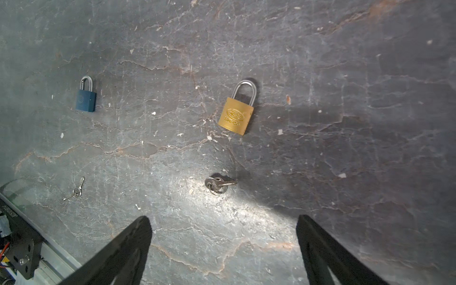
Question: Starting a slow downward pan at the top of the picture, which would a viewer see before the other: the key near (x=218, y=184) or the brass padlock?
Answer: The brass padlock

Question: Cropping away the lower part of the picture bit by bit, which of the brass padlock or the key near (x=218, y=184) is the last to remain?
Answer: The brass padlock

